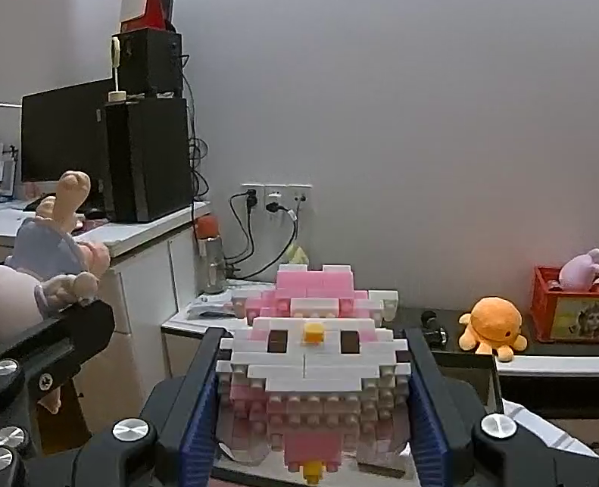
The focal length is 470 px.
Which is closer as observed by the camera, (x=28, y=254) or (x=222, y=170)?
(x=28, y=254)

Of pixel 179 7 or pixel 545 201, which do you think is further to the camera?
pixel 179 7

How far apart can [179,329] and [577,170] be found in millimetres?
1291

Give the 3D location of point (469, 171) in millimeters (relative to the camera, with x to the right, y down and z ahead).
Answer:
(515, -215, 1336)

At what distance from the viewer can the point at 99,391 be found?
1308 millimetres

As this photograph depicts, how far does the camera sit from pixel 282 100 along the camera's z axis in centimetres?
145.2

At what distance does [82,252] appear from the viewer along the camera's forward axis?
16.0 cm

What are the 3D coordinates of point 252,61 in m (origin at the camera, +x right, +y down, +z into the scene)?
(-0.156, -0.594, 1.446)

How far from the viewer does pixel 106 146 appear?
1.291 meters

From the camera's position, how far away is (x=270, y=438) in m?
0.093

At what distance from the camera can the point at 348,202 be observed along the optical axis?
1476 millimetres

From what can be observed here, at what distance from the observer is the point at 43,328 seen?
113 mm

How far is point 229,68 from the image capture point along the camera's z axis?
58.10 inches

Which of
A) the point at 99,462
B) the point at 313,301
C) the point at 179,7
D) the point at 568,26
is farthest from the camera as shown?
the point at 179,7

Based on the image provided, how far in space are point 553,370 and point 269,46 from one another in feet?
4.195

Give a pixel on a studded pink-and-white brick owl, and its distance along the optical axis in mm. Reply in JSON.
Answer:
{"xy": [312, 365], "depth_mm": 96}

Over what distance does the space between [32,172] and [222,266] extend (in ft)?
2.925

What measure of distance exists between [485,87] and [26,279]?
54.19 inches
